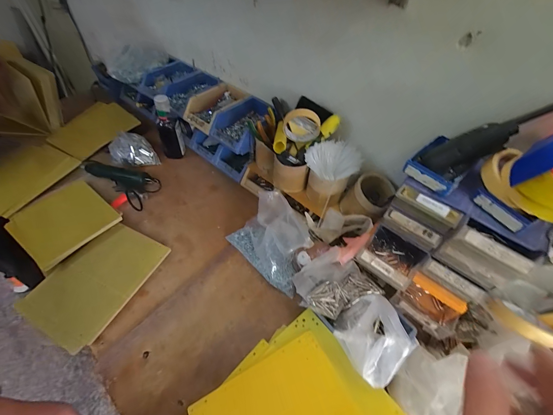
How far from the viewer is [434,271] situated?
1.641 ft

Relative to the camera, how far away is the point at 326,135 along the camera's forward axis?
653 mm

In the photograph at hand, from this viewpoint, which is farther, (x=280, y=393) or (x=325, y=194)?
(x=325, y=194)

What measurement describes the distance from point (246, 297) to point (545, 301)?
0.61 metres

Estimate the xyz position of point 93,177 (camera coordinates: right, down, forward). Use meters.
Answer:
(-0.568, -0.093, 0.830)

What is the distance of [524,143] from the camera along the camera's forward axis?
438mm

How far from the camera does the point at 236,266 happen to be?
65.5 centimetres

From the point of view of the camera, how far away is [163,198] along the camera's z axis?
2.601 feet

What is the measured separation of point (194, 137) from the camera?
0.89 m

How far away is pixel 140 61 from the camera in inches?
34.15

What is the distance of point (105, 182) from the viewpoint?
825mm

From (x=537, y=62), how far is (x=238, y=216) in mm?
663

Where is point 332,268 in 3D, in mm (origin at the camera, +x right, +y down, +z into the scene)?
(120, 131, 572)

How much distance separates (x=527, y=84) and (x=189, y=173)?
81.8 centimetres

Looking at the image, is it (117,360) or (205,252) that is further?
(205,252)

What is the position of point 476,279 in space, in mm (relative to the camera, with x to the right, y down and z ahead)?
(337, 121, 448)

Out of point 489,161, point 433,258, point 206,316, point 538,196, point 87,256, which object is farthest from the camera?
point 87,256

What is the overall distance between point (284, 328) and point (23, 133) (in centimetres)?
104.8

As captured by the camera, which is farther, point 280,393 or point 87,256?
point 87,256

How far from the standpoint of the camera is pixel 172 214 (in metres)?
0.76

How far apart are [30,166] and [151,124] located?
0.41 metres

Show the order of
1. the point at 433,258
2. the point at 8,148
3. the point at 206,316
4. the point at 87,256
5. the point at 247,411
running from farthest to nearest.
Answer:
the point at 8,148
the point at 87,256
the point at 206,316
the point at 433,258
the point at 247,411

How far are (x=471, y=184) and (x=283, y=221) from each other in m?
0.38
